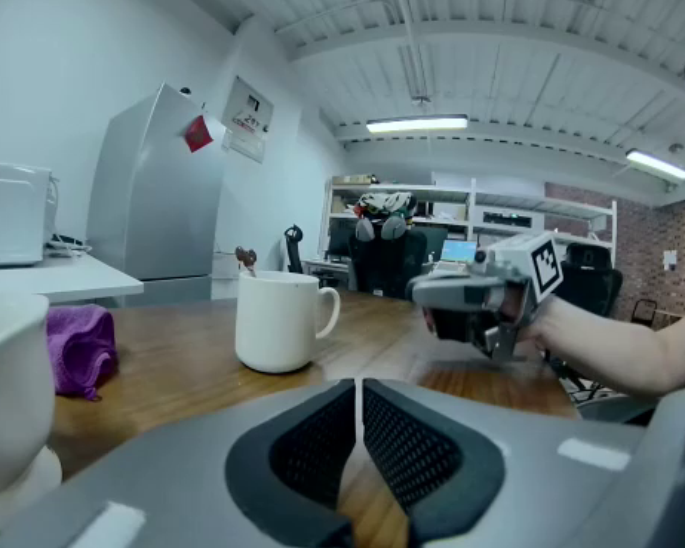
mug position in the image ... 276,322
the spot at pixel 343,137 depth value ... 295.9 centimeters
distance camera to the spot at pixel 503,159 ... 235.1 centimeters
